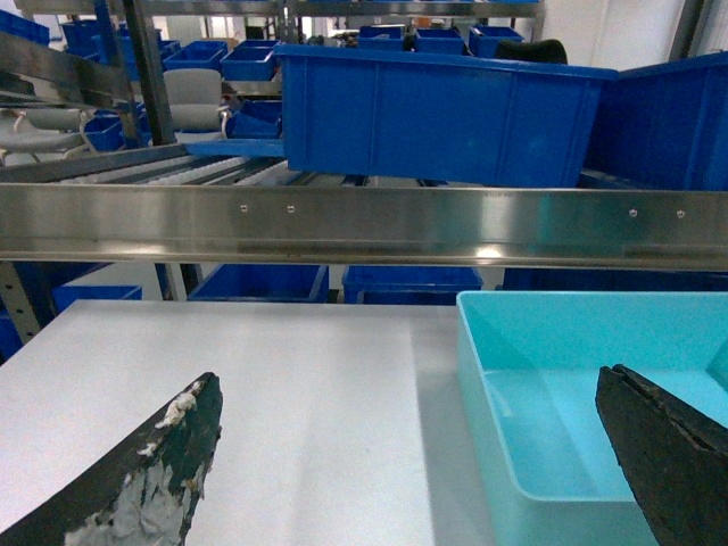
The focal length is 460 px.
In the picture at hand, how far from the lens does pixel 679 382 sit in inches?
19.76

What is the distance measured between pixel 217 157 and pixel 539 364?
0.992 meters

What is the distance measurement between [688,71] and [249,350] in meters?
0.627

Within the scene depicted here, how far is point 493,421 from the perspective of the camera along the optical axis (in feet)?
1.078

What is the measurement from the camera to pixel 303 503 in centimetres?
37.5

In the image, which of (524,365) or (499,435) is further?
(524,365)

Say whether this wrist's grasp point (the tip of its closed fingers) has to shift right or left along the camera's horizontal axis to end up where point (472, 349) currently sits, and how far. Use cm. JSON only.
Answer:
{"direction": "right", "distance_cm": 7.5}

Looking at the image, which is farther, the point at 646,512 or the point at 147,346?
the point at 147,346

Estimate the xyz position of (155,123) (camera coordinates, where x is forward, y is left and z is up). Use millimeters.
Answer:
(1224, 585, 431)

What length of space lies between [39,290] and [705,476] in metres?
0.938

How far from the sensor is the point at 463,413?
459 millimetres

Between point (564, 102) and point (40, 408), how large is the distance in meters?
0.733

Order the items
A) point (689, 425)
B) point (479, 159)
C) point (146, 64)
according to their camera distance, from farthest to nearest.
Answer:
1. point (146, 64)
2. point (479, 159)
3. point (689, 425)

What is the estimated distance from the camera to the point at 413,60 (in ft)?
2.007

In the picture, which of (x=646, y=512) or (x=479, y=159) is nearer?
(x=646, y=512)

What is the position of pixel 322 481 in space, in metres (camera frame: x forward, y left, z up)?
(0.393, 0.044, -0.169)

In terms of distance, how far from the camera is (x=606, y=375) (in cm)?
10.0

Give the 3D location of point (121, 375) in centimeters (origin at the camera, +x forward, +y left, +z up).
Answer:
(51.7, 28.5, -10.4)

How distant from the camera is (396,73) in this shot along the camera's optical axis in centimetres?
63.0

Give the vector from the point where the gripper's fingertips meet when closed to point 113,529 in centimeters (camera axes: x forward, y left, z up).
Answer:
(-3.5, 4.6, -1.2)

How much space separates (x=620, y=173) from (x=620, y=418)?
73.9cm

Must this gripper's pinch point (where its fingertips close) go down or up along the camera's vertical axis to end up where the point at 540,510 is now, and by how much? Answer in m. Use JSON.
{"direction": "down", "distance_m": 0.111}

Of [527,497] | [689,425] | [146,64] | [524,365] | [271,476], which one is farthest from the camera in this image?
[146,64]

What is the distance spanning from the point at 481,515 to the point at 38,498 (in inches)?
14.33

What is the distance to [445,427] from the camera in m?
0.444

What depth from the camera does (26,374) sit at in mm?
518

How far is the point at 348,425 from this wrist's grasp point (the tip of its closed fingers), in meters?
0.368
